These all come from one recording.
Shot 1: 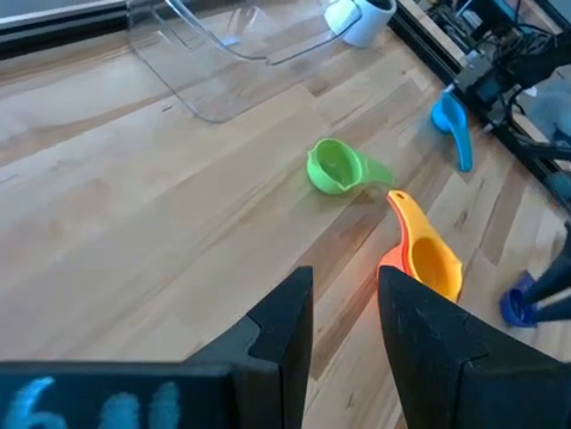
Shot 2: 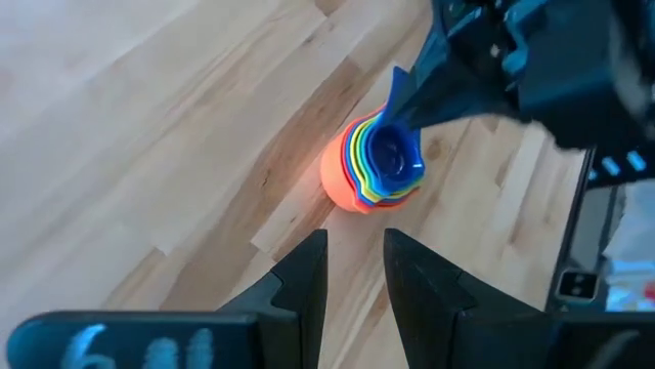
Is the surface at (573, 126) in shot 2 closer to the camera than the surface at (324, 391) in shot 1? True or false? True.
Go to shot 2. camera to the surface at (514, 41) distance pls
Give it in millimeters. 172
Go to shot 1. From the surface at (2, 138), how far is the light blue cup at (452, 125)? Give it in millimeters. 594
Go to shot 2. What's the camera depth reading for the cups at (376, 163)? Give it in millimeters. 279
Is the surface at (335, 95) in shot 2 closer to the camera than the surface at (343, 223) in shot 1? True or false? True.
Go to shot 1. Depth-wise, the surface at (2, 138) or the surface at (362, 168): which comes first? surface at (2, 138)
